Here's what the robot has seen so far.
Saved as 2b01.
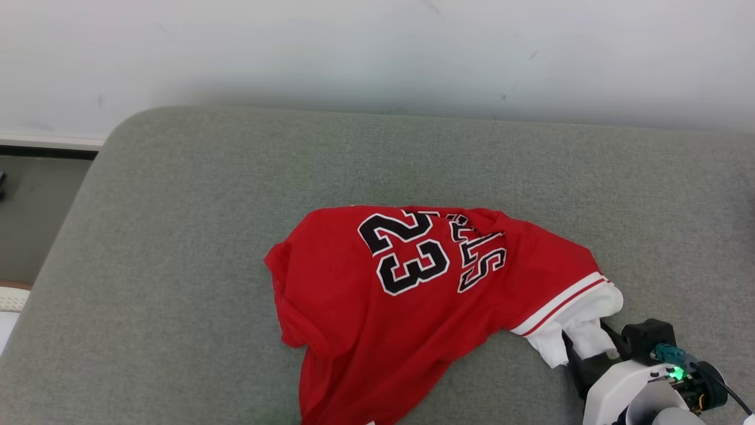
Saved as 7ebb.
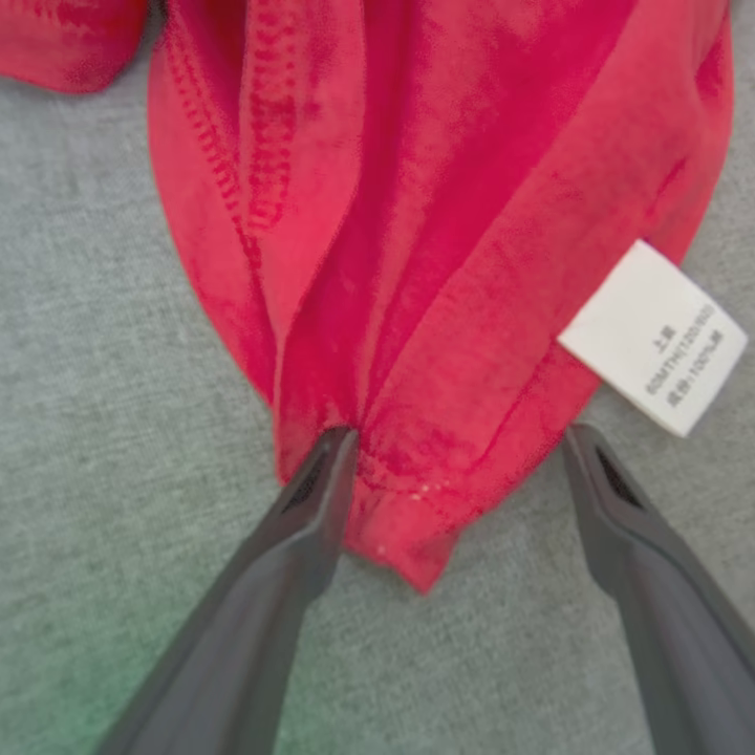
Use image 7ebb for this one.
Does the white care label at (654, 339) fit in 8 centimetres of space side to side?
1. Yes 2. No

1

